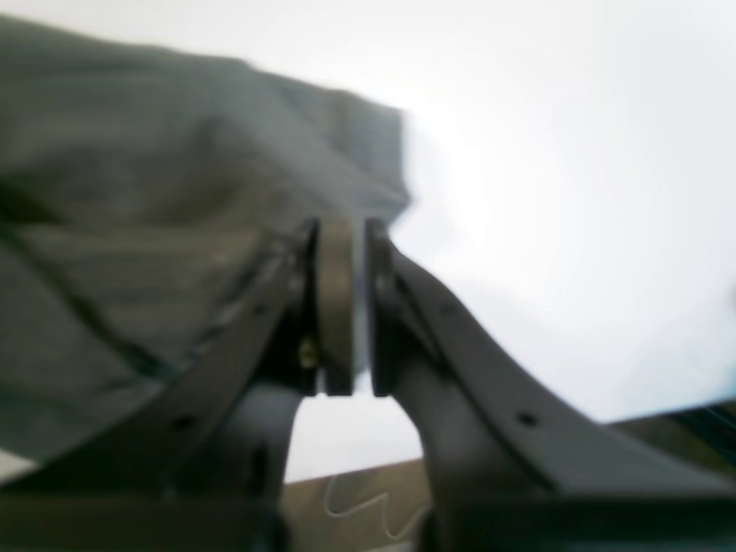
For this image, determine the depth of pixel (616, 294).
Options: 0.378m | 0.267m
0.267m
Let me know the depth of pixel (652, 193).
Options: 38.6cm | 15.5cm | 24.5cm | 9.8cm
24.5cm
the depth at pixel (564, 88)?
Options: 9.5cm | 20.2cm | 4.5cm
20.2cm
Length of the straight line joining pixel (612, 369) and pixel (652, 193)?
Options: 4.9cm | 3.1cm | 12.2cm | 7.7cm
12.2cm
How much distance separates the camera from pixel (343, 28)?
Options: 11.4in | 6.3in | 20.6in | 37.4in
6.3in
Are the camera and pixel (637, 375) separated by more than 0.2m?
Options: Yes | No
Yes
